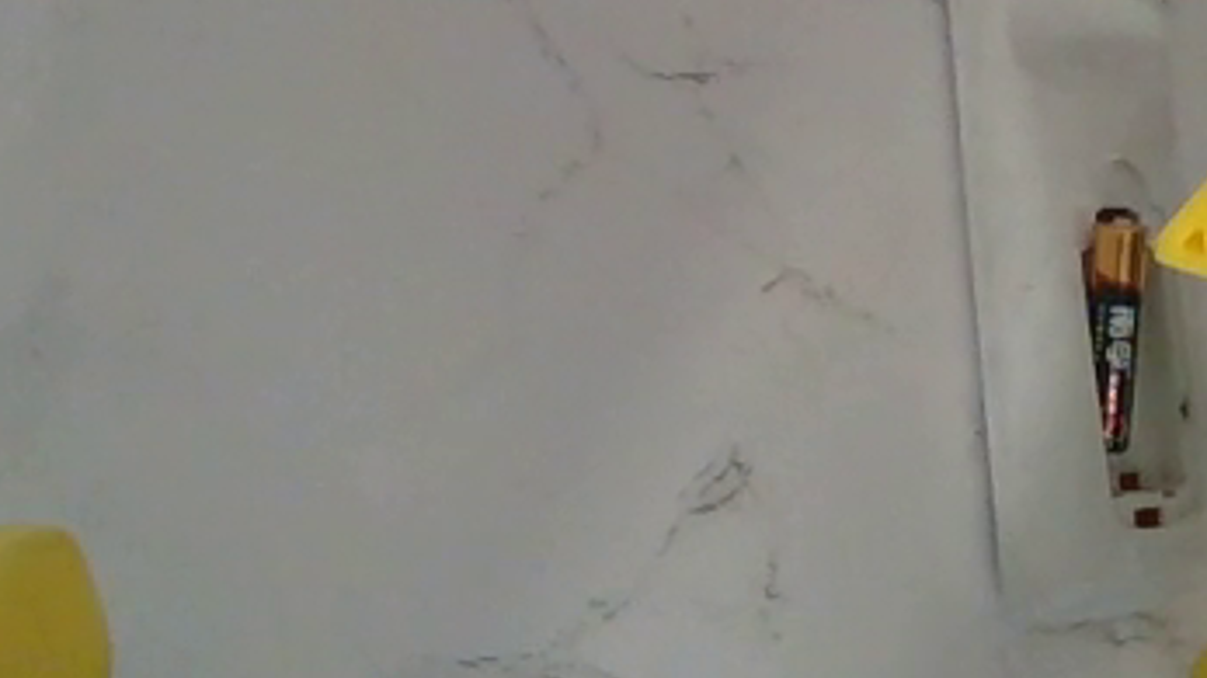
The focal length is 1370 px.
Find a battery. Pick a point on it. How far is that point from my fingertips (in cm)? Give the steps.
Where the fingertips would meet: at (784, 616), depth ≈ 9.5 cm
Battery: at (1118, 259), depth ≈ 25.3 cm
Ahead = object depth − fingertip depth = 25.3 − 9.5 = 15.8 cm
Right of the fingertips ≈ 6.3 cm
Down from the fingertips ≈ -1.7 cm
Distance = √(ahead² + right² + down²) = √(15.8² + 6.3² + (-1.7)²) = 17.1 cm
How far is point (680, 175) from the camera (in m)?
0.237
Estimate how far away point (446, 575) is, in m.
0.206
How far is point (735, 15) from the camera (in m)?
0.249
